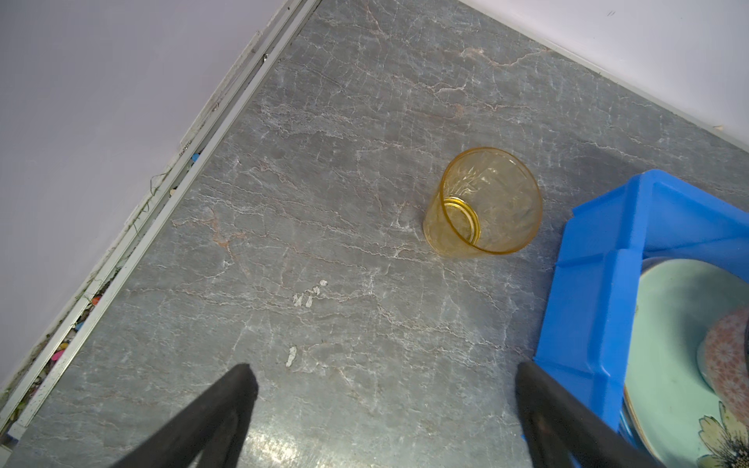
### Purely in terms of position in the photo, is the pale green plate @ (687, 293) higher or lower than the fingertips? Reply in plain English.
The pale green plate @ (687, 293) is higher in the photo.

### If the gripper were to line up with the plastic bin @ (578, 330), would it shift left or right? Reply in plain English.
Right, as far as I can tell.

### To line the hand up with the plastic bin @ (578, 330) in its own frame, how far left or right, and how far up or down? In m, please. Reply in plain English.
Go 0.171 m right and 0.083 m down.

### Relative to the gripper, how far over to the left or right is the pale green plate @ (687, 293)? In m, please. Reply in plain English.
Close to 0.314 m right.

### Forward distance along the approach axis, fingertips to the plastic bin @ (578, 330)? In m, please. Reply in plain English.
Roughly 0.101 m.

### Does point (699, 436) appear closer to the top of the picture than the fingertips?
No.

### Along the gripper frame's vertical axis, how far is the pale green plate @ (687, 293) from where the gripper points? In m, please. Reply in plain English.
It's 0.085 m down.

